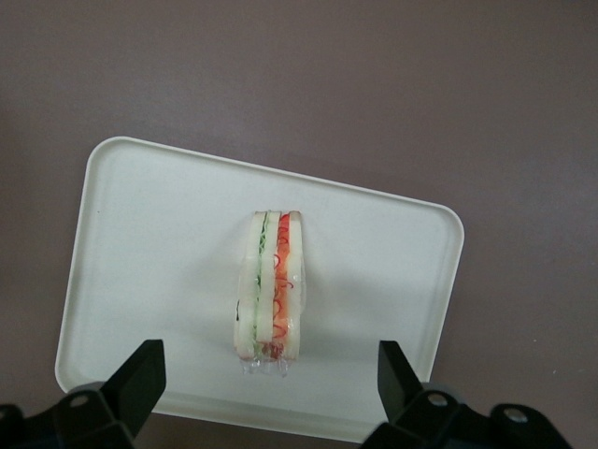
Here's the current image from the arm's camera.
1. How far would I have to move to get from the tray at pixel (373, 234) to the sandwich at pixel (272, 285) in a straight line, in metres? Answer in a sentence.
A string stretched from the tray at pixel (373, 234) to the sandwich at pixel (272, 285) would measure 0.130 m.
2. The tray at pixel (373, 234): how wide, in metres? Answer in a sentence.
Side to side, the width of the tray at pixel (373, 234) is about 0.269 m.
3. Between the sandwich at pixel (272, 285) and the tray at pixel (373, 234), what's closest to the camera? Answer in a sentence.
The nearer to the camera, of the sandwich at pixel (272, 285) and the tray at pixel (373, 234), is the sandwich.
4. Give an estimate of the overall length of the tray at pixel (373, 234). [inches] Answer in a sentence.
The longest measurement of the tray at pixel (373, 234) is around 15.2 in.
